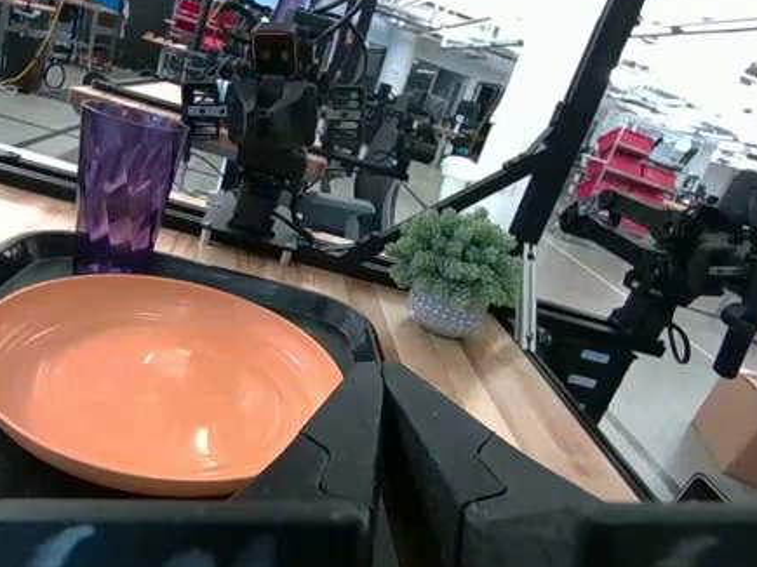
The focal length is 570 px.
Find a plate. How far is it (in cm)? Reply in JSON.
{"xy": [152, 383], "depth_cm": 40.5}
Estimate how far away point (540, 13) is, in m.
4.295
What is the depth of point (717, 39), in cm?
436.6
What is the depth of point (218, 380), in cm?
43.1
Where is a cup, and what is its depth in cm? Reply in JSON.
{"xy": [133, 140], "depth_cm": 46.5}
